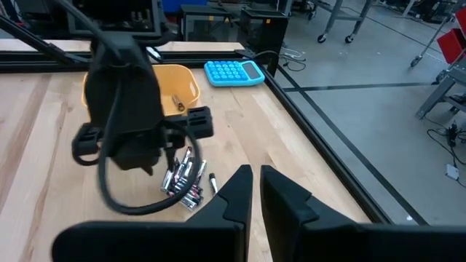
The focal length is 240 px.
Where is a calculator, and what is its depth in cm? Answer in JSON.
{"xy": [228, 73], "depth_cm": 65.0}
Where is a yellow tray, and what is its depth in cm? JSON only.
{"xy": [175, 77], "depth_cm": 52.6}
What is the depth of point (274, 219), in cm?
8.0
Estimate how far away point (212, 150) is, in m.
0.46
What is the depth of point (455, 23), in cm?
323.9
